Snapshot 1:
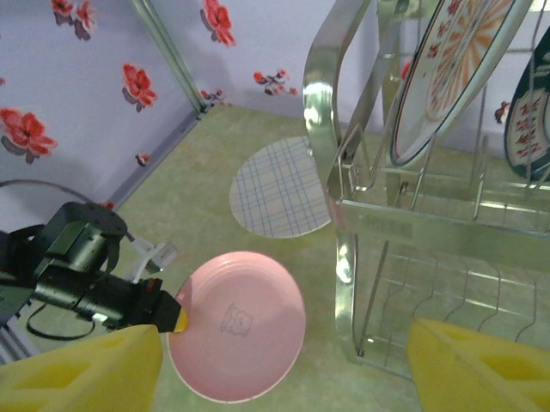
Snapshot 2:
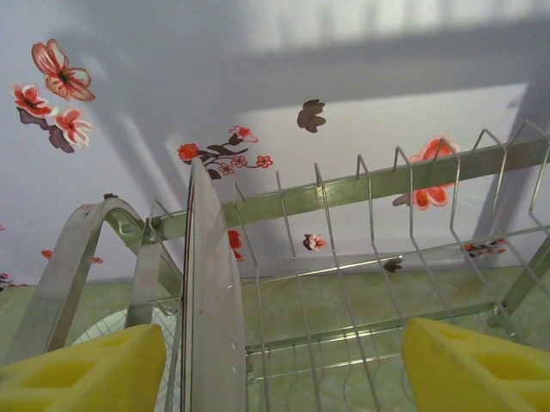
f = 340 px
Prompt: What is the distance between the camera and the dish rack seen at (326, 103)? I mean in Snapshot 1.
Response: 19.4cm.

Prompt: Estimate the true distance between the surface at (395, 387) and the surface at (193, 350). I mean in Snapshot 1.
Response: 27.5cm.

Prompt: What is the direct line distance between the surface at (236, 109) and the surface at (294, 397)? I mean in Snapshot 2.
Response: 40.2cm.

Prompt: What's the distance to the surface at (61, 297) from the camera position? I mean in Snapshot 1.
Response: 36.4cm.

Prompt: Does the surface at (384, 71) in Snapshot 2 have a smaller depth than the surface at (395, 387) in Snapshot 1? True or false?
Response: True.

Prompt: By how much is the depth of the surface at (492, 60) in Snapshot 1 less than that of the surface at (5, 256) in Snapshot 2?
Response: 49.8cm.

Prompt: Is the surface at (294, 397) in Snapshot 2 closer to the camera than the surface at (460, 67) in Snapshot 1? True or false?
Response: False.

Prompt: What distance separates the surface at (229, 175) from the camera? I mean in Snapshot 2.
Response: 45.3cm.

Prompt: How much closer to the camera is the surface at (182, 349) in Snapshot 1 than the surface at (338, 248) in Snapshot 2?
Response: 9.7cm.

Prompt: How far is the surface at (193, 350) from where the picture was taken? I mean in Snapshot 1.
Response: 46.3cm.

